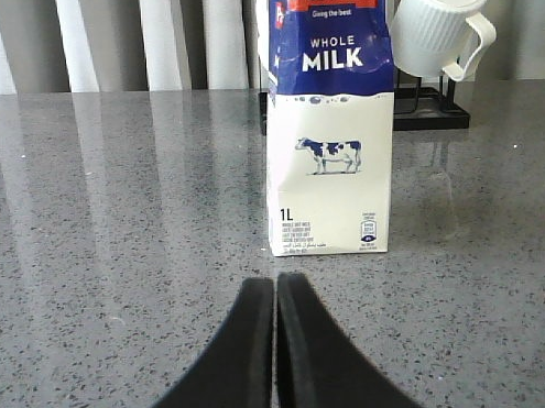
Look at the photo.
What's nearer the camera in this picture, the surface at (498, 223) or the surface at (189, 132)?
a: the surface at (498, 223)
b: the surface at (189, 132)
a: the surface at (498, 223)

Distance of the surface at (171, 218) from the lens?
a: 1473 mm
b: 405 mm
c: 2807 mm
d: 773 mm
b: 405 mm

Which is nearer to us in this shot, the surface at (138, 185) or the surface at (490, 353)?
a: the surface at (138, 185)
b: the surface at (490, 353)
b: the surface at (490, 353)

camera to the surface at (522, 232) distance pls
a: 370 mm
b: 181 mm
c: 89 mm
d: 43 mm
a: 370 mm

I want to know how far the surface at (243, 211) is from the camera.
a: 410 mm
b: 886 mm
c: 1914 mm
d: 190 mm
a: 410 mm

